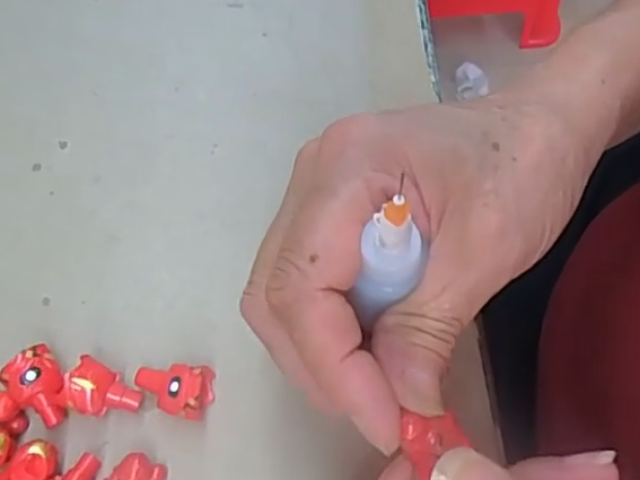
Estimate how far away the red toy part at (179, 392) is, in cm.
21.5
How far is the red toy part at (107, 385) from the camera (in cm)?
21.3
